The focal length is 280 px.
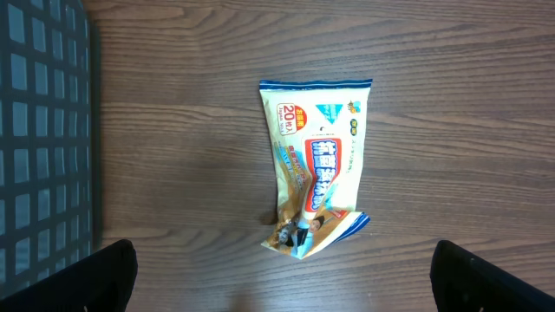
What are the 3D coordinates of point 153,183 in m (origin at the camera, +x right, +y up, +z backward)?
(-0.161, -0.034, -0.362)

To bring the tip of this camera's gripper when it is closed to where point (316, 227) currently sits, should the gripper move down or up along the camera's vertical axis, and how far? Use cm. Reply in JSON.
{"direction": "down", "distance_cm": 5.0}

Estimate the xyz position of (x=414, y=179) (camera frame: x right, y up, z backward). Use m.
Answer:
(0.180, -0.031, -0.370)

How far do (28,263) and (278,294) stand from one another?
269 mm

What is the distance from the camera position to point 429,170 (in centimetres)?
37.0

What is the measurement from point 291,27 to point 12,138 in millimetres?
302

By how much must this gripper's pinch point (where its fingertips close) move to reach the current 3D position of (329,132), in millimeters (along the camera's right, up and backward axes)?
(60, 62, -228)

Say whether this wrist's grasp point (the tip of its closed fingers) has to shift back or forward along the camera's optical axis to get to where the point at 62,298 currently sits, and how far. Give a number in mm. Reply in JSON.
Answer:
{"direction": "back", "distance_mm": 29}

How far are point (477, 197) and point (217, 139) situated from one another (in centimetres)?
35.3

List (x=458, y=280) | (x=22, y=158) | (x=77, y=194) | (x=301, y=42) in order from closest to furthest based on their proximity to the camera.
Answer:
(x=458, y=280) < (x=22, y=158) < (x=77, y=194) < (x=301, y=42)

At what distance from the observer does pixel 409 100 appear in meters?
0.365

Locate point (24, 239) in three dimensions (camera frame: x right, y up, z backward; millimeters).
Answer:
(-203, -66, -223)

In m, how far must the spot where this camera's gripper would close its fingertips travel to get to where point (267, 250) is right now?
0.289

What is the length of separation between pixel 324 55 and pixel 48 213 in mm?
339

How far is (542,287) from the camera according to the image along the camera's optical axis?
0.382 meters

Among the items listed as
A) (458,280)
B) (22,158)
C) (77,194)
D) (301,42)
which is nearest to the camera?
(458,280)

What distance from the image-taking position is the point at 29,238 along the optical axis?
0.228m

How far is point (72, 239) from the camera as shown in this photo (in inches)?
11.27

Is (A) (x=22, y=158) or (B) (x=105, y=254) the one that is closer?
(B) (x=105, y=254)

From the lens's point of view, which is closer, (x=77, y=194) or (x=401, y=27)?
(x=77, y=194)

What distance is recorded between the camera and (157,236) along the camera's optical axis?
14.40 inches

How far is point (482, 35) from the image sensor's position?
0.363 metres

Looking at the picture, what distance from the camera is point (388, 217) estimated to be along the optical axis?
37.2 centimetres

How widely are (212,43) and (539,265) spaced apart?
1.734ft

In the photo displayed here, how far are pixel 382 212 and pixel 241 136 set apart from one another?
211 mm

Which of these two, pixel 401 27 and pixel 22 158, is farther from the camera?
pixel 401 27

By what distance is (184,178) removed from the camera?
0.363 m
